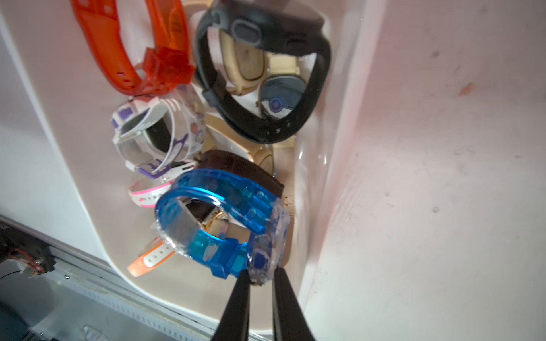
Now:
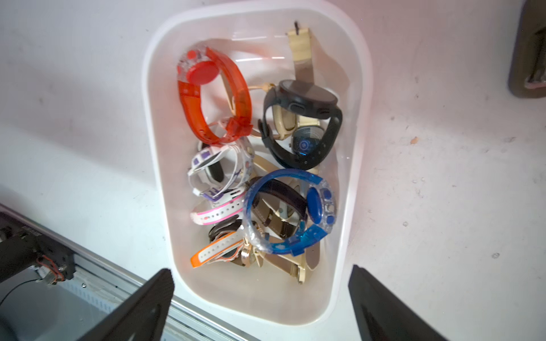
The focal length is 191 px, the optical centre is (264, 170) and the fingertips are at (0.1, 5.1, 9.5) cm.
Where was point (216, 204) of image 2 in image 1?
[162, 181]
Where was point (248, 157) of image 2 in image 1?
[194, 117]
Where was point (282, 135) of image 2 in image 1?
[238, 87]
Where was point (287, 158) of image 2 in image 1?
[248, 124]
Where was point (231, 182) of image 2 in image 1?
[173, 153]
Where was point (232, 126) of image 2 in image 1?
[152, 64]
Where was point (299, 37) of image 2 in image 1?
out of view
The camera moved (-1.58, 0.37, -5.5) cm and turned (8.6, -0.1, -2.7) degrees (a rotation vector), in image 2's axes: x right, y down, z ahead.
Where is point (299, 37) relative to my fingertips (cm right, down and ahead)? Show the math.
Match in image 1: out of view, so can't triangulate
Depth by eye ~ 13.4 cm
Right of the camera ~ 2.4 cm
Down from the camera ~ -8.7 cm
From the fingertips = (right, down, depth) - fingertips = (2.4, -8.7, 13.4) - (0.1, 5.1, 9.5) = (2.3, -13.8, 3.9) cm
If I closed now, would that point be between the fingertips? no
